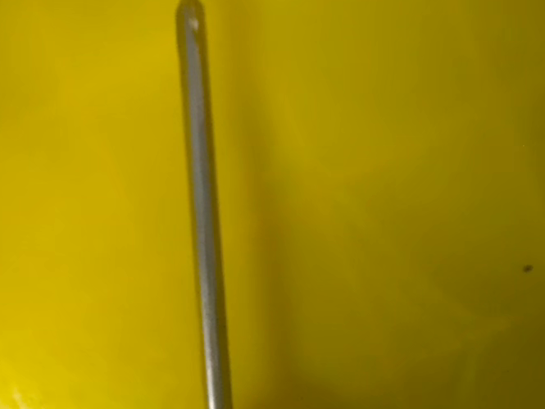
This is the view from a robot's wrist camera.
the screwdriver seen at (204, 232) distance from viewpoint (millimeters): 92
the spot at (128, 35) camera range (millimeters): 104
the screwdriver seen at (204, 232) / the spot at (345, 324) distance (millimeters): 32
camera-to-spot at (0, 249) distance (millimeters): 103
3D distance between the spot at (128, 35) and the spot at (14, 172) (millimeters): 32
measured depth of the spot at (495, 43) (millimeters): 104
